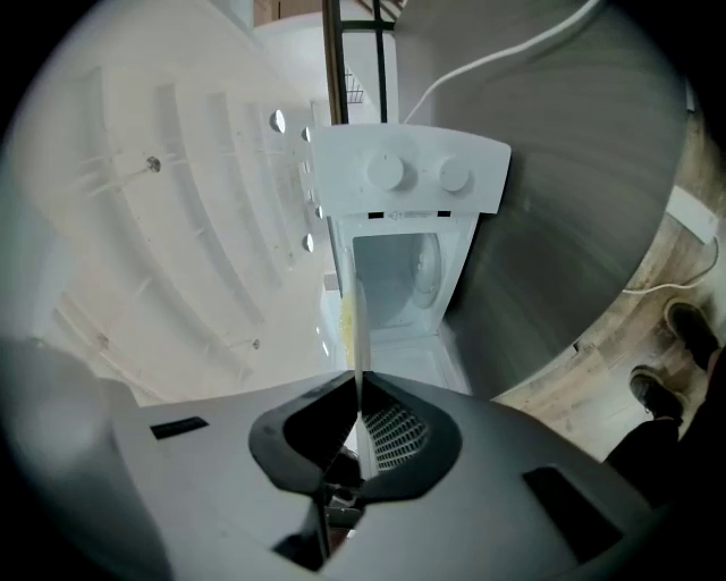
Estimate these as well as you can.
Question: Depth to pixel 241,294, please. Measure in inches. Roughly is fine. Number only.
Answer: 135

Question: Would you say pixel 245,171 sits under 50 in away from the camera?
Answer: No.

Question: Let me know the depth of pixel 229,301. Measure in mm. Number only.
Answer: 3051

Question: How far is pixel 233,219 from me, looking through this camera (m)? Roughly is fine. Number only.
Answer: 3.13

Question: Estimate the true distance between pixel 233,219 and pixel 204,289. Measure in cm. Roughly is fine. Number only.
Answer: 172

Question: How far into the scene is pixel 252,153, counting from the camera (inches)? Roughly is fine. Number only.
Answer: 129

